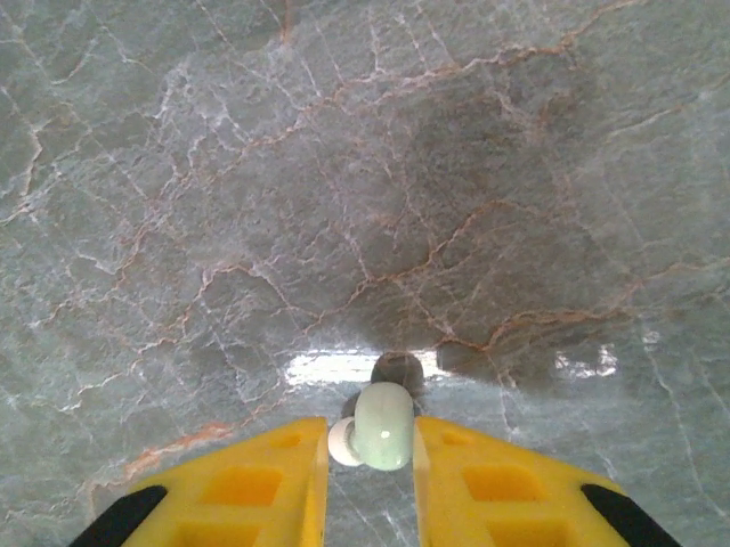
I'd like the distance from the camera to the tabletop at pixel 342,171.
9.8 centimeters.
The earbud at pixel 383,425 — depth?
10.0 centimeters.
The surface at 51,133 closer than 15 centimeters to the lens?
Yep.
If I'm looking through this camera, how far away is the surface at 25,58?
11.1 centimeters.
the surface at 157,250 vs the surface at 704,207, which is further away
The surface at 157,250.
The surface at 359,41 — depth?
8.9 centimeters.
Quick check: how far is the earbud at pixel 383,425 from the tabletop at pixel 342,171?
5.8 centimeters.
